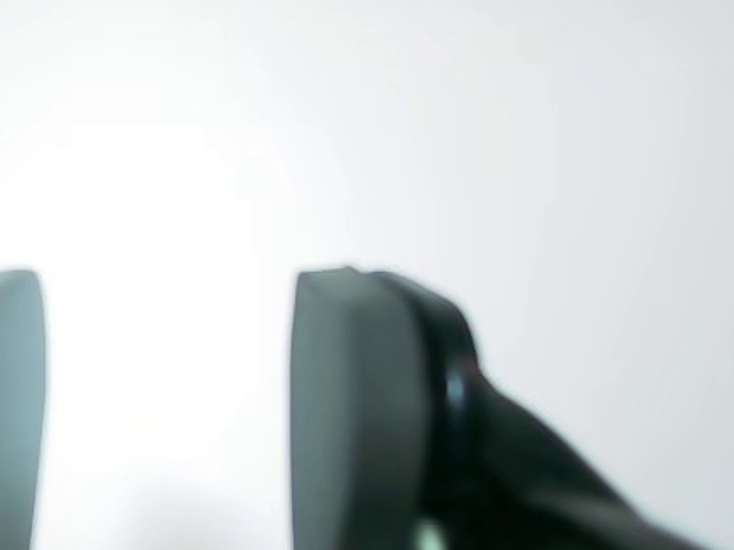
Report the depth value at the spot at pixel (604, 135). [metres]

0.187 m

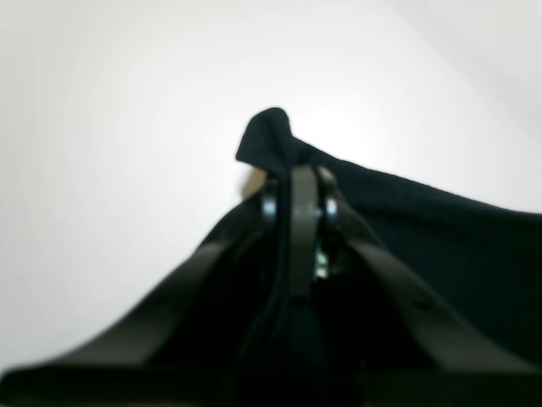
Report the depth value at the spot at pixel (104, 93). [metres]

0.149 m

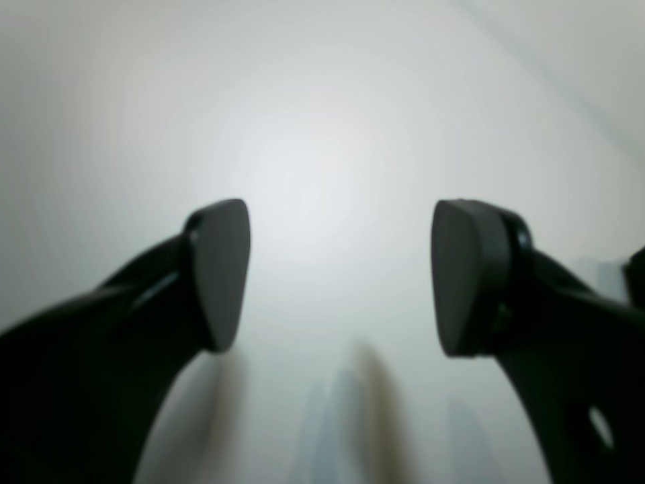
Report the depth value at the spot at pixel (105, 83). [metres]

0.214 m

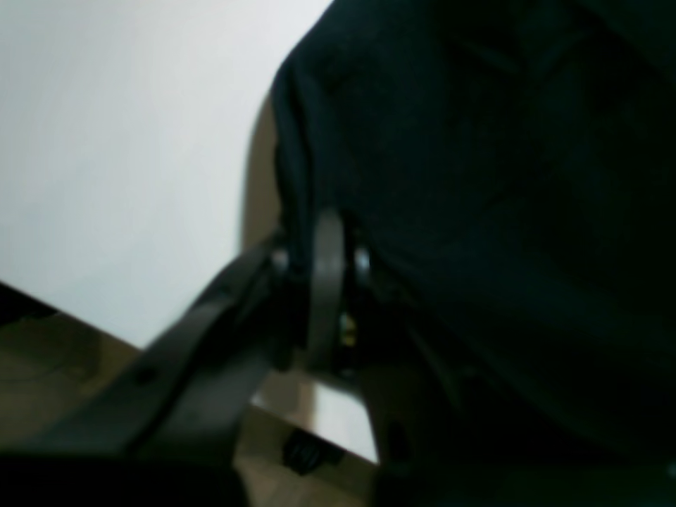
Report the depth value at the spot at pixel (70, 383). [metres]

0.809 m

